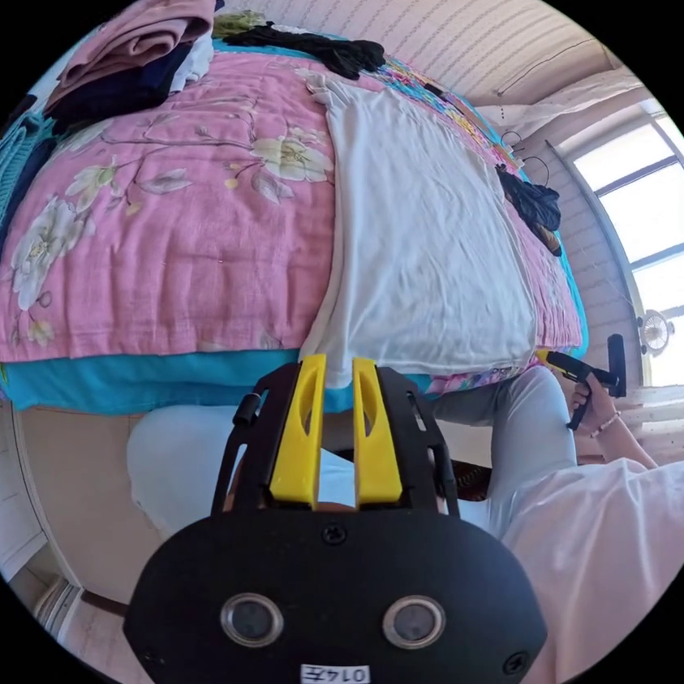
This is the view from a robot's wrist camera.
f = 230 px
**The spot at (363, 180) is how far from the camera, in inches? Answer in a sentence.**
From the lens, the spot at (363, 180) is about 11.0 in away.

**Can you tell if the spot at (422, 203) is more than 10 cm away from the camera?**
yep

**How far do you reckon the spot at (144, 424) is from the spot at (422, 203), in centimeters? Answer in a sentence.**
The distance of the spot at (144, 424) from the spot at (422, 203) is about 48.9 cm.

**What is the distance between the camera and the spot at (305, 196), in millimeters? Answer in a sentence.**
The distance between the lens and the spot at (305, 196) is 233 mm.

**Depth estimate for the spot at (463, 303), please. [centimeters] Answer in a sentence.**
From the lens, the spot at (463, 303) is about 30.9 cm away.

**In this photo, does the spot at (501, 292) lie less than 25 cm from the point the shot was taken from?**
nope

